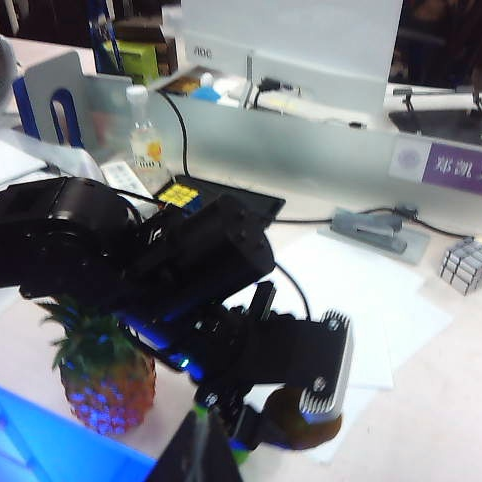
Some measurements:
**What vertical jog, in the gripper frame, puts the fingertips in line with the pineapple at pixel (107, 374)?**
29.5 cm down

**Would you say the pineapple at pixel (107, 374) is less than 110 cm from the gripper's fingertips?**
yes

